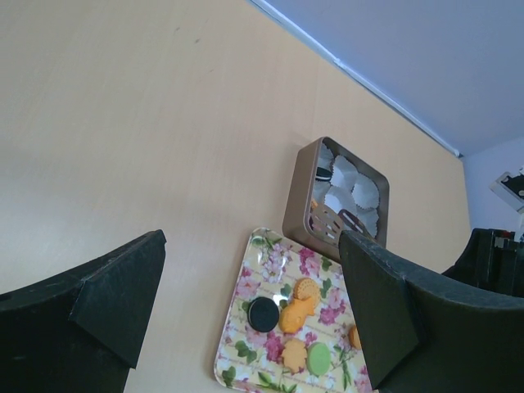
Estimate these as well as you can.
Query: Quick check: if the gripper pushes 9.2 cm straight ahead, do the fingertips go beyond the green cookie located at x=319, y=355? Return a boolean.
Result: True
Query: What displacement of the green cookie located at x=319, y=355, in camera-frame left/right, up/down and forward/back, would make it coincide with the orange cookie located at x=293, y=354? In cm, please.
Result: left by 4.2, then up by 1.7, then back by 3.0
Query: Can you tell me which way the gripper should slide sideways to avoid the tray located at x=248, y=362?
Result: right
